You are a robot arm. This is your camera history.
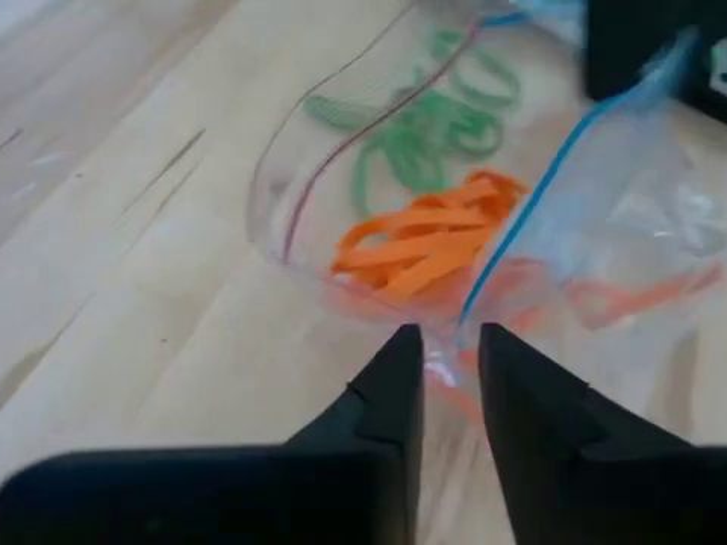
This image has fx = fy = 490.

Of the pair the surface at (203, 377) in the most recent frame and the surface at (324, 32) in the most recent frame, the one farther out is the surface at (324, 32) in the most recent frame.
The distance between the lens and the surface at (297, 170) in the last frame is 0.26 m.
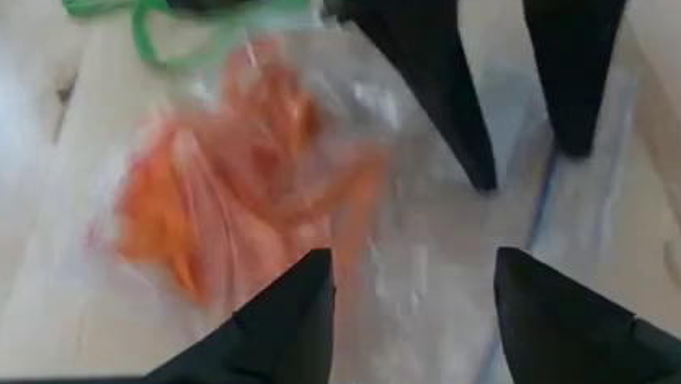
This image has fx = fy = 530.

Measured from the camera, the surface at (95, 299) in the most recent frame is 0.18 m away.
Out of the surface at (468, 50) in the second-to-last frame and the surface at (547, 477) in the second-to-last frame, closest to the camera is the surface at (547, 477) in the second-to-last frame.
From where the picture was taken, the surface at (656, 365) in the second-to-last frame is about 0.24 m away.
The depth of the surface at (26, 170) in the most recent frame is 0.21 m.
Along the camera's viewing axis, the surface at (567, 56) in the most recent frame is 0.17 m out.
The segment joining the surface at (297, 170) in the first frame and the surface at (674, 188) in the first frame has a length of 0.24 m.
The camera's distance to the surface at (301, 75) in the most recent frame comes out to 0.22 m.
